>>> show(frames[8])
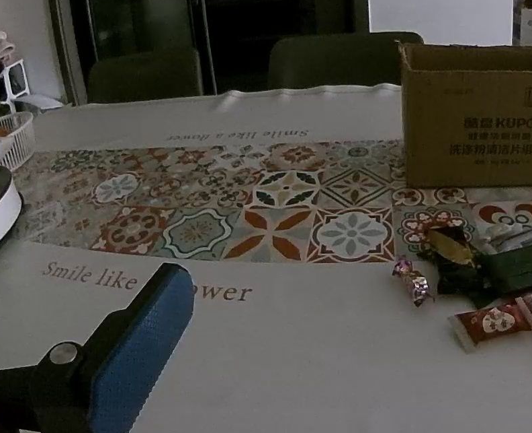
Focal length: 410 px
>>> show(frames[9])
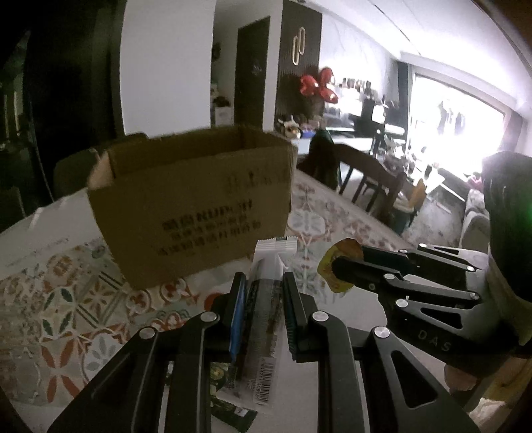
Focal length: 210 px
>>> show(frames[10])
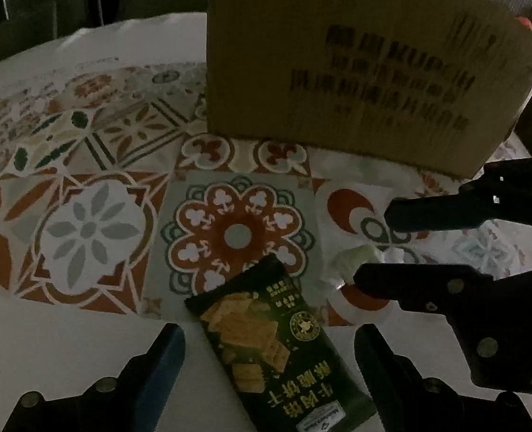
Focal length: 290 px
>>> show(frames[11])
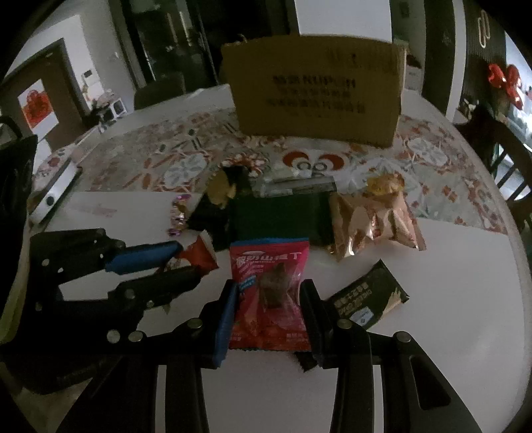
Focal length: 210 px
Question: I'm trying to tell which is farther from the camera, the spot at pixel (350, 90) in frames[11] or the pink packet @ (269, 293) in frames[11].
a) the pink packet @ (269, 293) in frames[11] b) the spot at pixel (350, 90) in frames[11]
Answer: b

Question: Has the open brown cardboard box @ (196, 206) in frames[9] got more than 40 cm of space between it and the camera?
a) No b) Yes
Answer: a

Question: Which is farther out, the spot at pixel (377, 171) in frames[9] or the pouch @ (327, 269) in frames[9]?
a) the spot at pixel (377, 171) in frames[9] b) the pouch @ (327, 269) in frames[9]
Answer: a

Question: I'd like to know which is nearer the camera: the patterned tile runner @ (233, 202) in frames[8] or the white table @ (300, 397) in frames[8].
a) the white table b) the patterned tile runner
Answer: a

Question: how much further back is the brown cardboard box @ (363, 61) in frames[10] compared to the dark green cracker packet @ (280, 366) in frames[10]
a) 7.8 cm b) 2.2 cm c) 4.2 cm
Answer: c

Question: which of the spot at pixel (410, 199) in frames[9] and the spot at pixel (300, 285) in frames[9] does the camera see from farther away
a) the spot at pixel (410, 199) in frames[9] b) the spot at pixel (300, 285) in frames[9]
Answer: a

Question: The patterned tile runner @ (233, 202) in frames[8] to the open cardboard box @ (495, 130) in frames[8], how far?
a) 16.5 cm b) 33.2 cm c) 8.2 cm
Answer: b

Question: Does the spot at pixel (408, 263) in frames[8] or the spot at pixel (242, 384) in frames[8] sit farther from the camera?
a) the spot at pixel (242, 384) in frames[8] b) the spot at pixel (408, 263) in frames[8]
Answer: b

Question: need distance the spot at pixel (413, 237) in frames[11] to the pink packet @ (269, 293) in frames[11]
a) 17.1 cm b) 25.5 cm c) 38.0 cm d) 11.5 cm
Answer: d

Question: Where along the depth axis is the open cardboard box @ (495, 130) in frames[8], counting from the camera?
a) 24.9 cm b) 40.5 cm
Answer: b

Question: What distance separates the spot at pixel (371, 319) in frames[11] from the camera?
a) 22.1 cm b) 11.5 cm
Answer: b

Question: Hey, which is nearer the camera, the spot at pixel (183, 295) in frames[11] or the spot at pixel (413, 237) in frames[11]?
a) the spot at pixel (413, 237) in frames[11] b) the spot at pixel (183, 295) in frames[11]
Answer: a

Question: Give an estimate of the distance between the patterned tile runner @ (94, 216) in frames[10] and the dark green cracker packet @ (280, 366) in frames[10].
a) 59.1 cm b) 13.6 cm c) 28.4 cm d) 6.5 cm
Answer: b

